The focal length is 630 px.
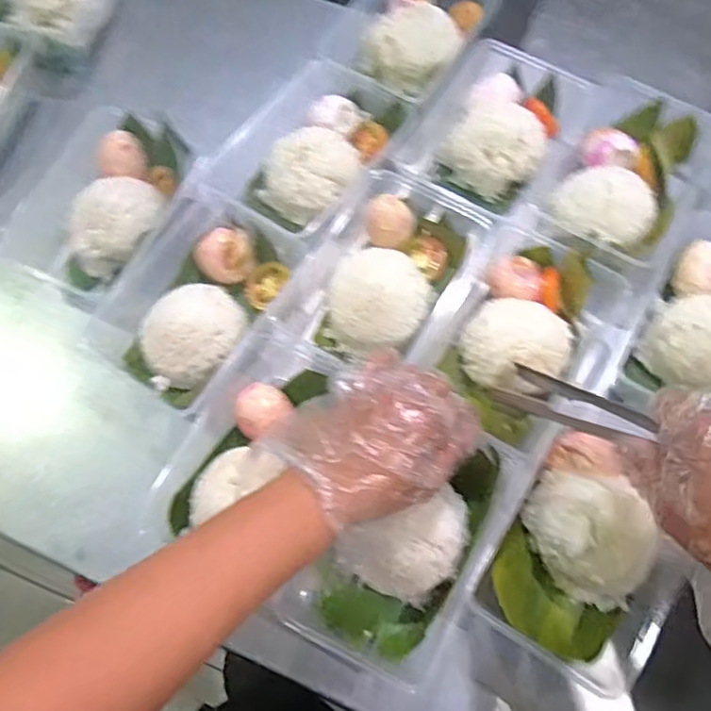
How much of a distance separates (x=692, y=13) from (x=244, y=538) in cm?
78.5

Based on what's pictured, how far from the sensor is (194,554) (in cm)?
32.8

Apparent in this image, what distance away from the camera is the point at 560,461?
45.6 cm

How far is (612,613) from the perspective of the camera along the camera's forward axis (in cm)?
44.0

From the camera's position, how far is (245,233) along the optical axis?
0.526 metres

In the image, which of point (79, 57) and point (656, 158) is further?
point (79, 57)

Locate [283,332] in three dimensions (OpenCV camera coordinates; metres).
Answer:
(-0.061, -0.019, 0.529)

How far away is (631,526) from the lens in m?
0.416

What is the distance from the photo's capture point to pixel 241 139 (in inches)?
21.73

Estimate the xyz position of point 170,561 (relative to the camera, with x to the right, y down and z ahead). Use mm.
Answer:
(-96, 107, 325)

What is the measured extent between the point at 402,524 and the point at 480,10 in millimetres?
501

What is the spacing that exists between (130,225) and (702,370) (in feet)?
1.551

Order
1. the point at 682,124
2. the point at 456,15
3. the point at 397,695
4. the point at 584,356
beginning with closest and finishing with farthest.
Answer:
the point at 397,695 → the point at 584,356 → the point at 682,124 → the point at 456,15

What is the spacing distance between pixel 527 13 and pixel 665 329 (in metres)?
0.471

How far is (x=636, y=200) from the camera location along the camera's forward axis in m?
0.519

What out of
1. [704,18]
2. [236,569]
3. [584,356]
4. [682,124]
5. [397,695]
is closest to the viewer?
[236,569]

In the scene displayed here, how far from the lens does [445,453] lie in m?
0.400

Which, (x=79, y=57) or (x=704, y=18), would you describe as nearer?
(x=79, y=57)

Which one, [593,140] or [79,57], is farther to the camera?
[79,57]

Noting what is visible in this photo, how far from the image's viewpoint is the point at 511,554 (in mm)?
454

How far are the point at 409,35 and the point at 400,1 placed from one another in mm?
41

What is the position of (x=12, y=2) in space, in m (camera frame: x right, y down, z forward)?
(-0.351, -0.362, 0.643)

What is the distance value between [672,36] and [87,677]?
0.834 m
